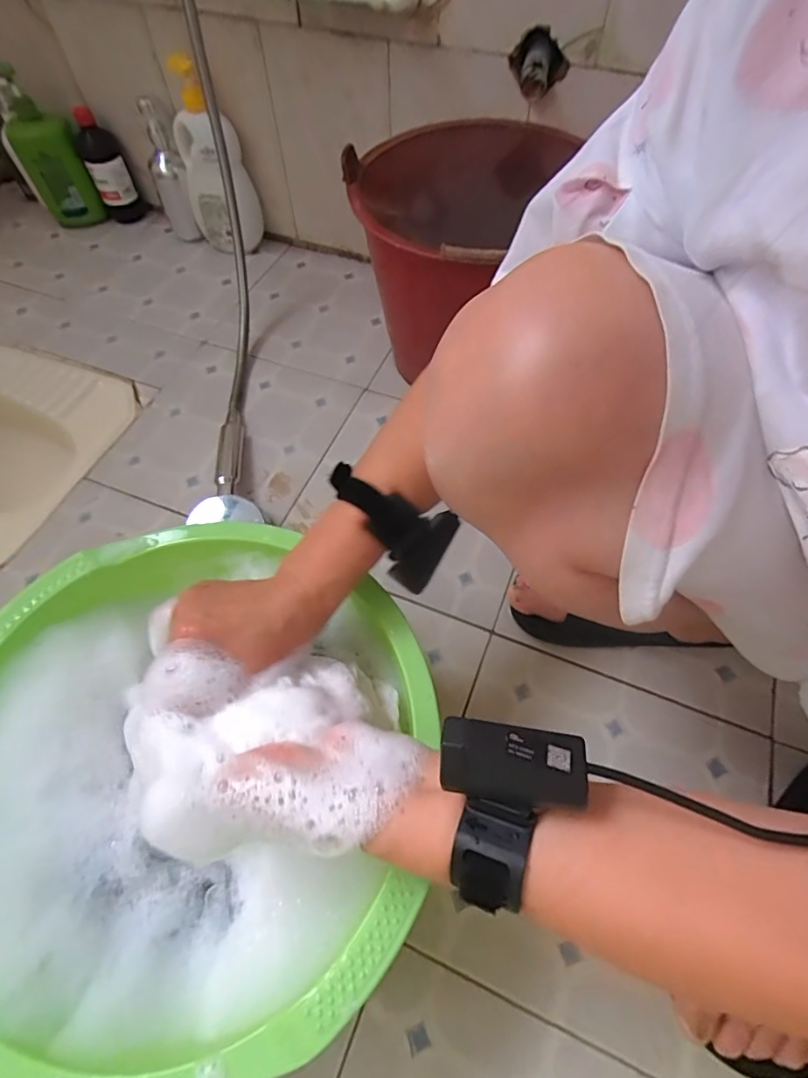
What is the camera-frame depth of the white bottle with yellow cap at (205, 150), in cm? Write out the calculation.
Edges: (181, 52), (231, 253)
Actual size across the view ≈ 34.9 cm
Apparent size = √((231 - 181)² + (253 - 52)²) = 207 px
Focal length ≈ 500 px
Depth = focal length × actual size / apparent size = 500 × 34.9 / 207 = 84.3 cm
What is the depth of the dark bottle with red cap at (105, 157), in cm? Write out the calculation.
Edges: (77, 105), (135, 222)
Actual size across the view ≈ 24.2 cm
Apparent size = √((135 - 77)² + (222 - 105)²) = 131 px
Depth = focal length × actual size / apparent size = 500 × 24.2 / 131 = 92.4 cm
